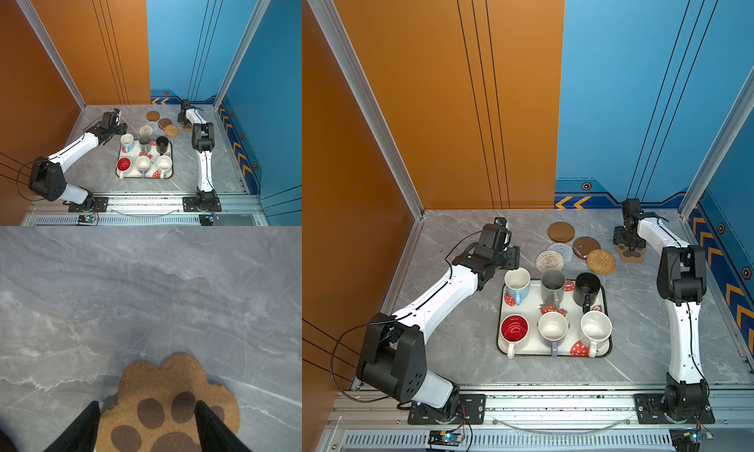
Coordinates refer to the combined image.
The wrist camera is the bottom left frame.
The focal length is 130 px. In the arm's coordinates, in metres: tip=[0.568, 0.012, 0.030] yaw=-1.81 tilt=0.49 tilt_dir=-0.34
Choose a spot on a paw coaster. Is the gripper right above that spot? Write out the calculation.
Paw coaster: pixel (168, 382)
Going straight down, the gripper lands at: (147, 401)
Error right in the picture: about 0.017 m
Error up in the picture: about 0.014 m
Picture right, in the arm's axes = (cos(yaw), sin(yaw)) = (cos(-1.81), sin(-1.81)) = (-0.237, -0.972)
Picture up, in the arm's axes = (-sin(yaw), cos(yaw)) = (0.972, -0.237)
Move = error right * picture right + error up * picture up = 0.017 * (-0.237, -0.972) + 0.014 * (0.972, -0.237) = (0.010, -0.020) m
Goal = tip + move = (0.568, 0.012) + (0.010, -0.020) = (0.578, -0.008) m
Length of the move = sqrt(0.010^2 + (-0.020)^2) = 0.022 m
Lined up (within 0.02 m)? 0.022 >= 0.02, so no
